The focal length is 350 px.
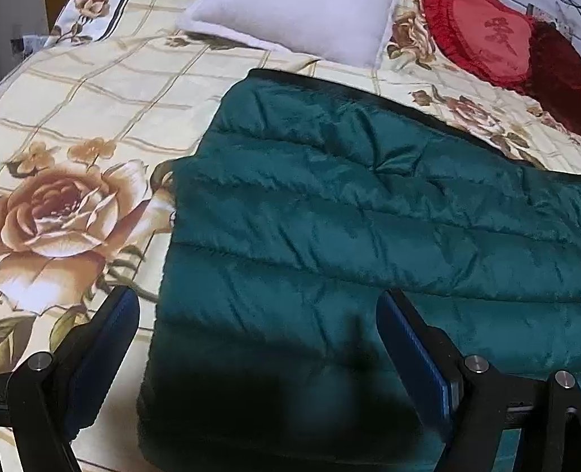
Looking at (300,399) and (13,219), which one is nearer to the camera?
(300,399)

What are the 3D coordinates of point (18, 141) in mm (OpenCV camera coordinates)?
(-308, -102, 294)

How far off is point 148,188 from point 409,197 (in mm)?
221

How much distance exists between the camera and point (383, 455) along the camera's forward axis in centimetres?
12.1

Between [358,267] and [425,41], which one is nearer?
[358,267]

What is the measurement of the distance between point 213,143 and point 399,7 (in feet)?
2.778

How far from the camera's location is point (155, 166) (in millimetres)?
311

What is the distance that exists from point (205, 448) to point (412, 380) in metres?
0.091

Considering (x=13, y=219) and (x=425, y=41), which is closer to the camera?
(x=13, y=219)

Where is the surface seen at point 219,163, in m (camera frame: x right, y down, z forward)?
(-0.041, -0.042, 0.196)

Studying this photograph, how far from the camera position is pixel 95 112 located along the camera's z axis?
34.7 centimetres

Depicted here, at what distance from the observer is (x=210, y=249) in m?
0.166

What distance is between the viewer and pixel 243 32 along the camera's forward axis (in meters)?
0.550

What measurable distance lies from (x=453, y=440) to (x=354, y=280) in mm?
109

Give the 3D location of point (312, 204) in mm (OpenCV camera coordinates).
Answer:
(11, -16, 179)

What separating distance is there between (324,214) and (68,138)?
12.13 inches

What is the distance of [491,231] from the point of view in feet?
0.606

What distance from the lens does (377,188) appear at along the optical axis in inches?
7.49

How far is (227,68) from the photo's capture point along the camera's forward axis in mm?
474

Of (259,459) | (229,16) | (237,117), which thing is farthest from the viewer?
(229,16)

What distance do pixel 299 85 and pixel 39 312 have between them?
0.241m

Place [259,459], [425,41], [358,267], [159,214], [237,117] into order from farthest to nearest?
[425,41], [159,214], [237,117], [358,267], [259,459]

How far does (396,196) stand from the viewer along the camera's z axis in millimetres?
188
